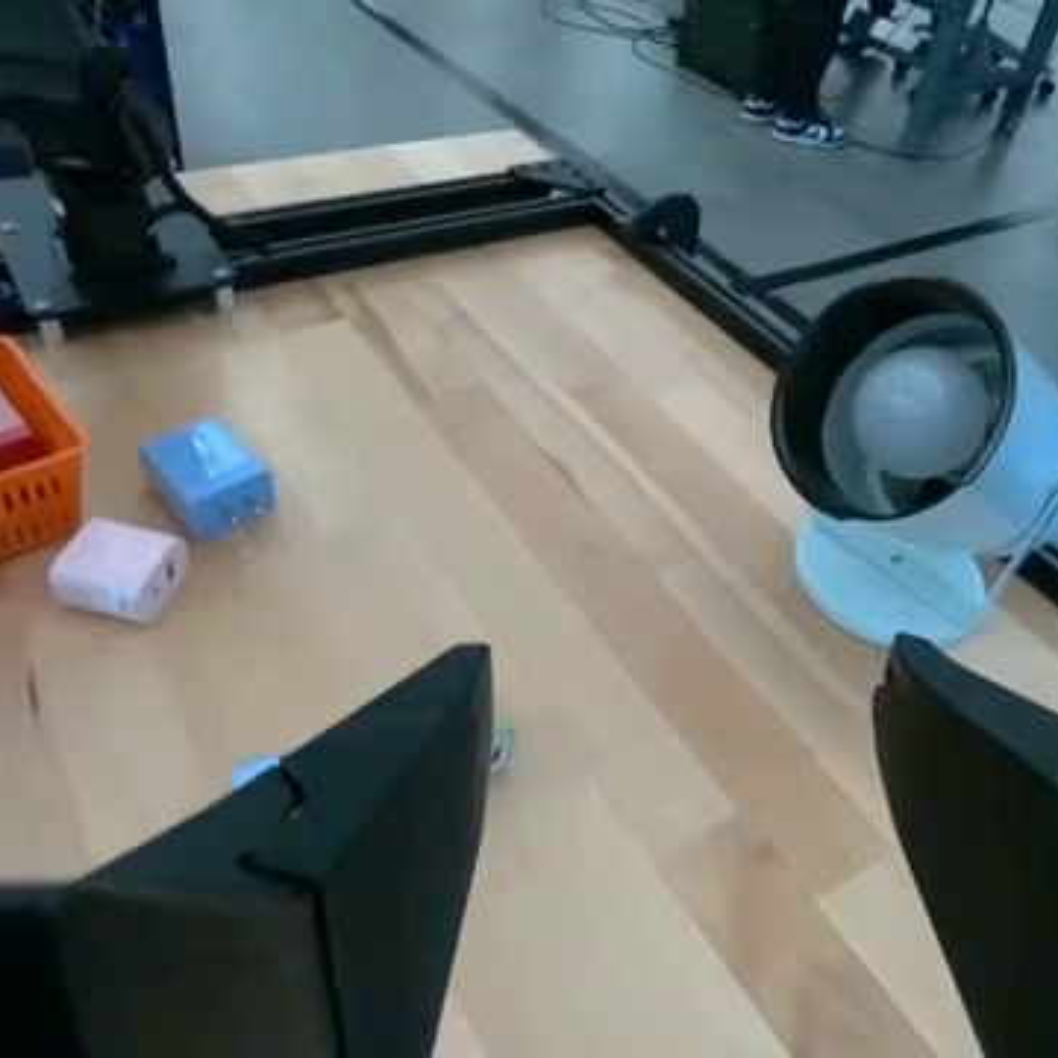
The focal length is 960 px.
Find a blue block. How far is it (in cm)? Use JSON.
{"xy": [207, 474], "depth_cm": 48.3}
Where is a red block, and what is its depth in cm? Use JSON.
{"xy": [4, 445], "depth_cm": 45.4}
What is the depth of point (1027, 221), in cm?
308.1
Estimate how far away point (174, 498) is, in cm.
48.2
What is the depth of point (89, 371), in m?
0.575
